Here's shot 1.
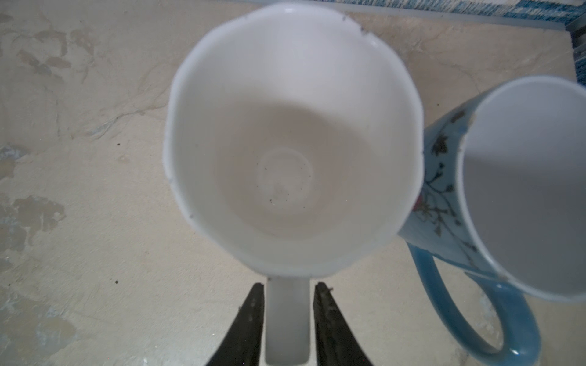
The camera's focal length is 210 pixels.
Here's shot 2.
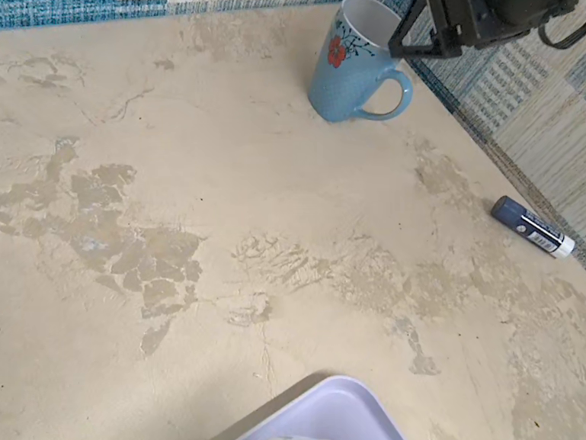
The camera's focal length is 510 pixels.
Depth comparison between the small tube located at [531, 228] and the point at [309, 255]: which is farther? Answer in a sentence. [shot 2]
The small tube located at [531, 228] is further away.

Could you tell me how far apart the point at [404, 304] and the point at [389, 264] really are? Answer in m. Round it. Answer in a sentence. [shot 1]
They're about 0.03 m apart.

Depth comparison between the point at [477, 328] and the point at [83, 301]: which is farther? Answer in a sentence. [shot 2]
It's the point at [477, 328].

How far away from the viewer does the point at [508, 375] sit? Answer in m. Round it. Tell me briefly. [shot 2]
0.50 m from the camera.

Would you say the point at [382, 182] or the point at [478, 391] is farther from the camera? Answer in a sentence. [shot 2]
That would be the point at [382, 182].

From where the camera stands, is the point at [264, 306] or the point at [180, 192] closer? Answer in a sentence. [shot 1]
The point at [180, 192] is nearer.

